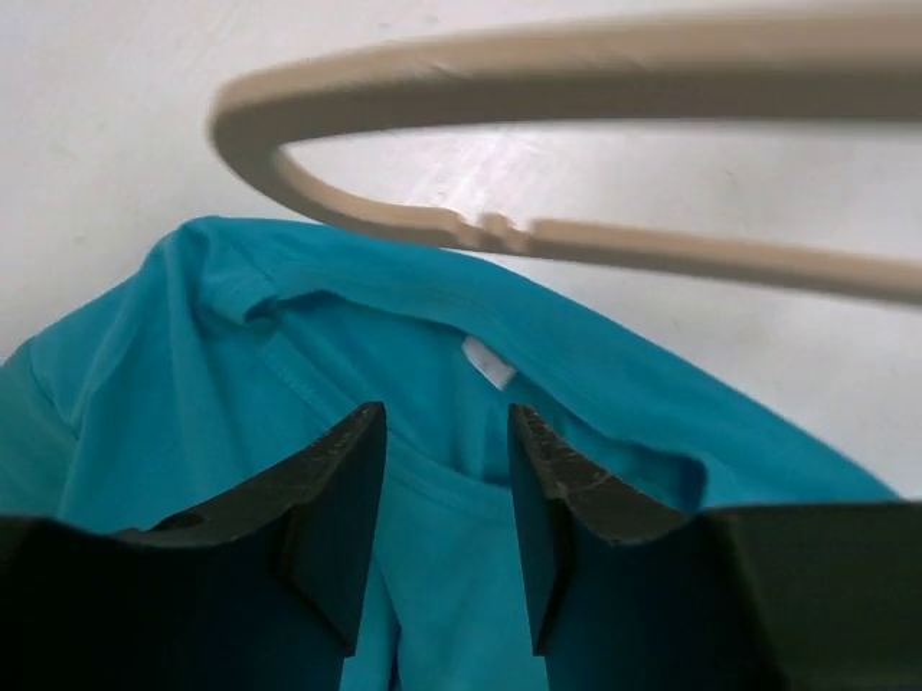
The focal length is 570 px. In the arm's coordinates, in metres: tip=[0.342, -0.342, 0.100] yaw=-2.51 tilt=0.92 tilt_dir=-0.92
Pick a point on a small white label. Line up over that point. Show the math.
Small white label: pixel (487, 363)
Where the gripper would land: (453, 402)
Gap right in the image ≈ 0.013 m
Gap up in the image ≈ 0.014 m
Image right, in the arm's axes = (cos(yaw), sin(yaw)) = (cos(-2.51), sin(-2.51)) = (-0.807, -0.590)
Image up, in the arm's axes = (-sin(yaw), cos(yaw)) = (0.590, -0.807)
Move = gap right × image right + gap up × image up = 0.013 × (-0.807, -0.590) + 0.014 × (0.590, -0.807) = (-0.002, -0.019) m
Goal = tip + move = (0.342, -0.342) + (-0.002, -0.019) = (0.340, -0.361) m
Distance to move = √((-0.002)² + (-0.019)²) = 0.019 m
Lined up to begin with (within 0.02 m)? 0.019 < 0.02, so yes
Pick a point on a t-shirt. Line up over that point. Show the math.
T-shirt: pixel (254, 330)
Where the gripper would land: (453, 402)
Gap right in the image ≈ -0.077 m
Gap up in the image ≈ 0.028 m
Image right, in the arm's axes = (cos(yaw), sin(yaw)) = (cos(-2.51), sin(-2.51)) = (-0.807, -0.590)
Image up, in the arm's axes = (-sin(yaw), cos(yaw)) = (0.590, -0.807)
Move = gap right × image right + gap up × image up = -0.077 × (-0.807, -0.590) + 0.028 × (0.590, -0.807) = (0.079, 0.023) m
Goal = tip + move = (0.342, -0.342) + (0.079, 0.023) = (0.421, -0.319) m
Distance to move = √(0.079² + 0.023²) = 0.082 m
Lined up to begin with (within 0.02 m)? 0.082 ≥ 0.02, so no
